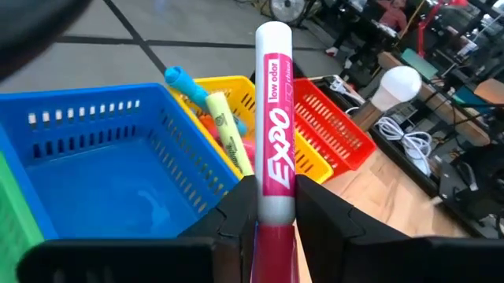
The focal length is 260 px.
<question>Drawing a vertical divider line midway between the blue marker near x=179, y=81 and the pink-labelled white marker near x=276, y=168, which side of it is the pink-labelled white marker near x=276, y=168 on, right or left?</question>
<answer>right</answer>
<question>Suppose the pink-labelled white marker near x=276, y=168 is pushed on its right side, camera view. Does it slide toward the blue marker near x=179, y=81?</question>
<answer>yes</answer>
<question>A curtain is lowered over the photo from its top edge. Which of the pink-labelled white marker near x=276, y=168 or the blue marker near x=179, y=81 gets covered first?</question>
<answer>the blue marker</answer>
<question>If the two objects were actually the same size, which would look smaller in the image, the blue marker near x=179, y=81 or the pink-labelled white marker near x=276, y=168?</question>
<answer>the blue marker</answer>
